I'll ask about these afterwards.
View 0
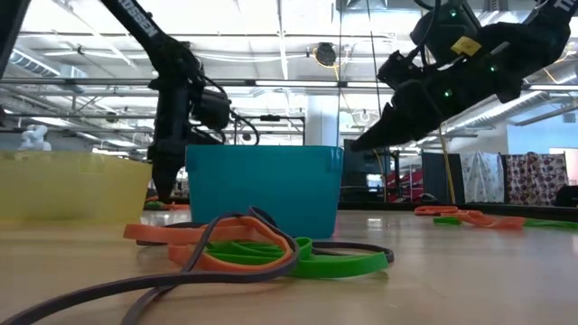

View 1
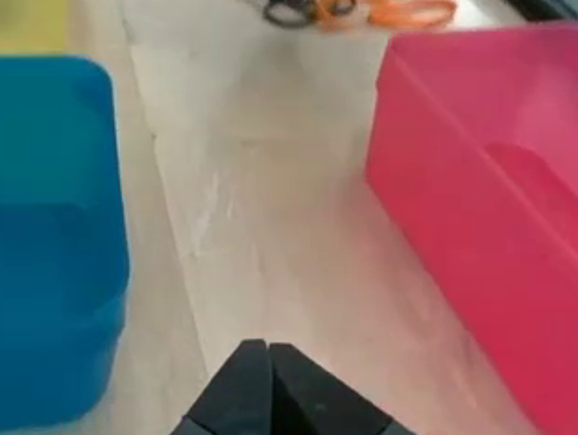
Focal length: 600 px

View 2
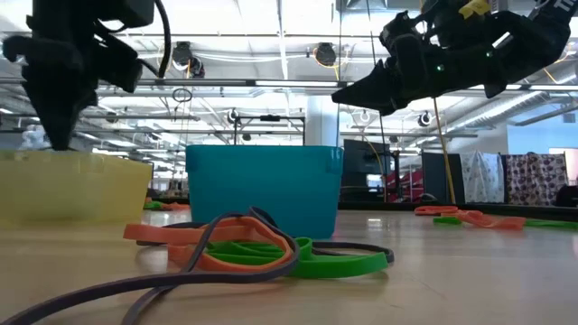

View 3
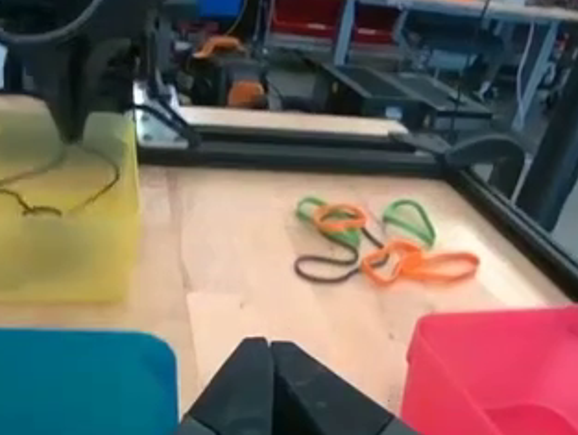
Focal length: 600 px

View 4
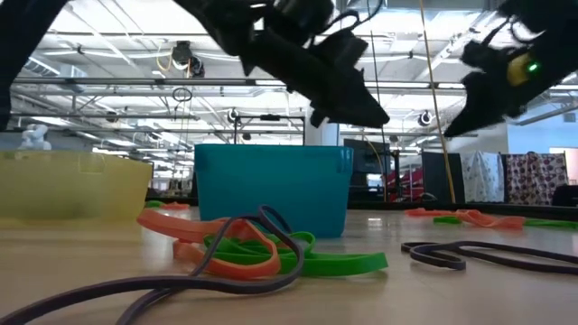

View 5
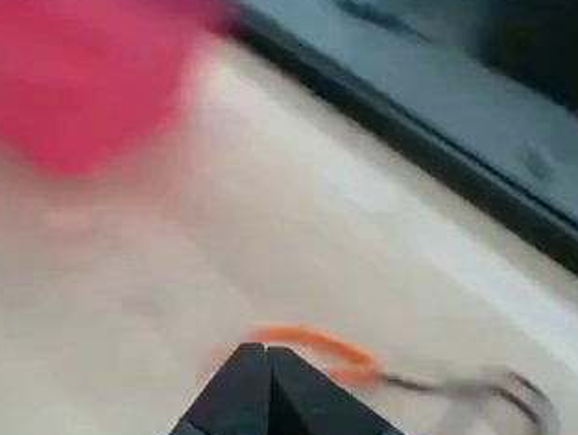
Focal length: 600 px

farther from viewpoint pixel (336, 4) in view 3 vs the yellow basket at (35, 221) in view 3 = pixel (336, 4) in view 3
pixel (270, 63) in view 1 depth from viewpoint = 381 mm
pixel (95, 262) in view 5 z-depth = 274 mm
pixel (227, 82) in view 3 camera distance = 2116 mm
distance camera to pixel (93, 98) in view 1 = 229 mm
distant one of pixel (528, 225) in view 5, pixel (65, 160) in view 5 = pixel (528, 225) in view 5
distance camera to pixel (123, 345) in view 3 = 258 mm
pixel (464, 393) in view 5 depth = 282 mm
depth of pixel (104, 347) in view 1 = 163 mm
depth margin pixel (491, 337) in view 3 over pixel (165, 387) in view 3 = 85 mm
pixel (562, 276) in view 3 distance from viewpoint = 512 mm
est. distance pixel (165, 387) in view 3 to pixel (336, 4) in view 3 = 3612 mm
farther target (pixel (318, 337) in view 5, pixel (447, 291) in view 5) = pixel (447, 291) in view 5
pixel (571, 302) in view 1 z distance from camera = 200 mm
